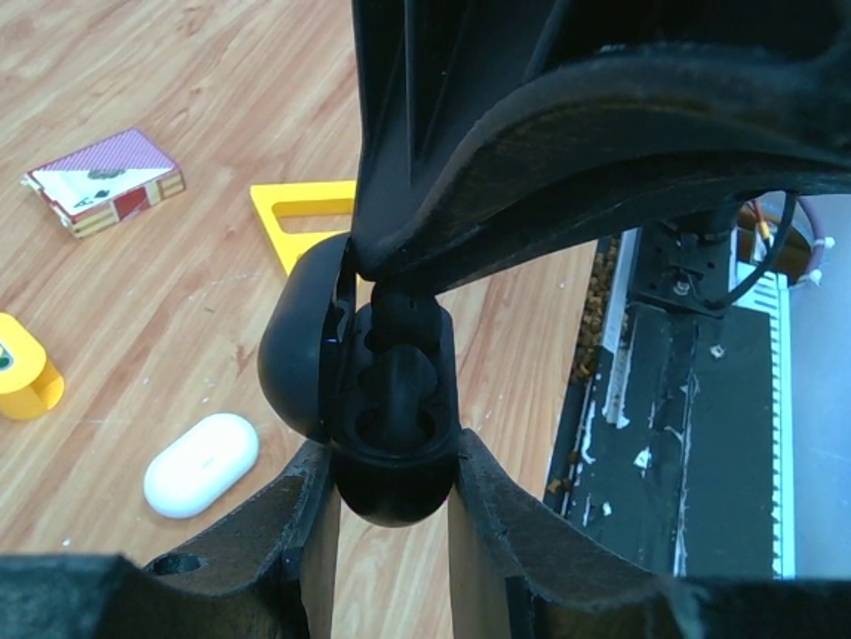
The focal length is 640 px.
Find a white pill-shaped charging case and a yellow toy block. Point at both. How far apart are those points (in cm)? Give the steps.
White pill-shaped charging case: at (205, 460), depth ≈ 34.3 cm
Yellow toy block: at (14, 381), depth ≈ 35.2 cm
Gap in the image plane ≈ 11.7 cm
Depth gap = 35.2 - 34.3 = 0.9 cm
Distance = √(gap in the image plane² + depth gap²) = √(11.7² + 0.9²) = 11.7 cm
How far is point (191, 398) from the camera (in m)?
0.391
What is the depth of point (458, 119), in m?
0.100
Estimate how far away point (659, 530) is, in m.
0.367
